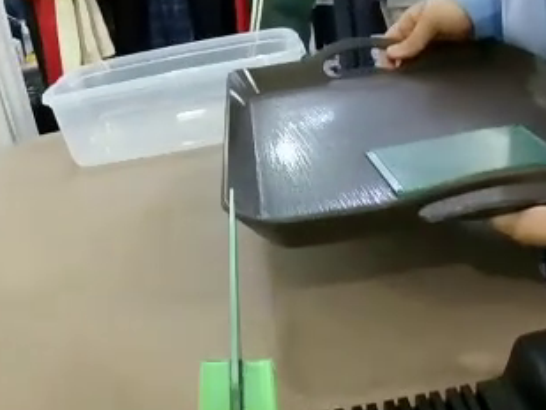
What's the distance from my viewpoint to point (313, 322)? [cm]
39.3
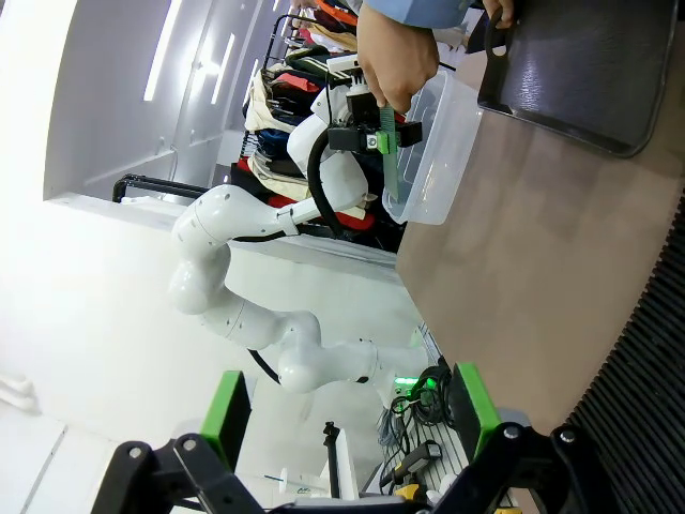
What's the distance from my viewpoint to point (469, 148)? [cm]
72.1
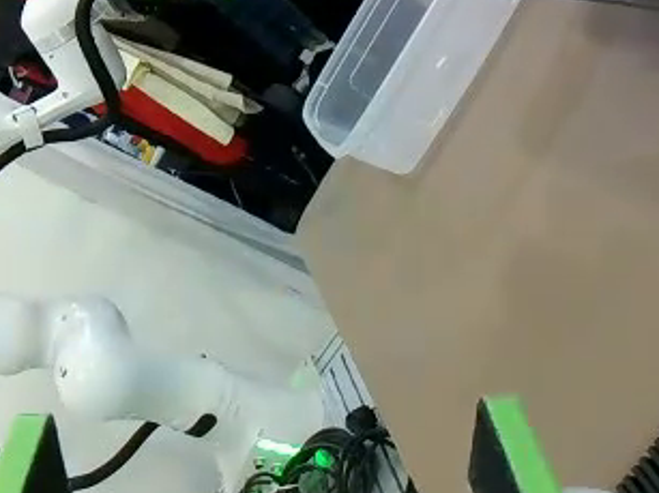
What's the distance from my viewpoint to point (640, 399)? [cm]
49.3
